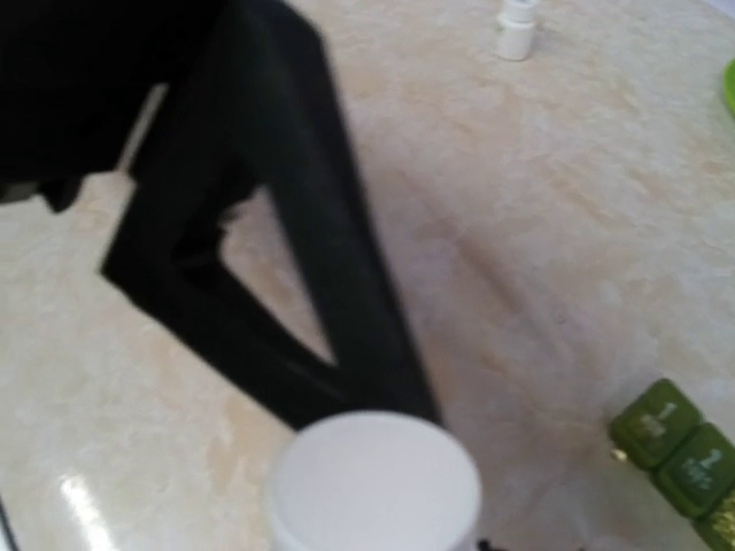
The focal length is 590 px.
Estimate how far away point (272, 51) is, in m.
0.088
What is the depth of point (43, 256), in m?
0.346
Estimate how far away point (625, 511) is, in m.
0.250
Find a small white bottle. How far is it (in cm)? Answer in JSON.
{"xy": [517, 29], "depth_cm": 42.0}
